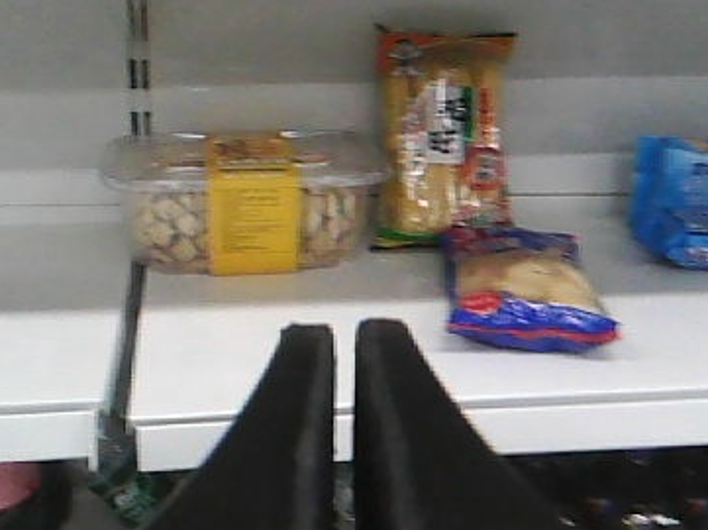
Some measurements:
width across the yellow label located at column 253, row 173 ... 2.8in.
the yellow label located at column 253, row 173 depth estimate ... 30.2in.
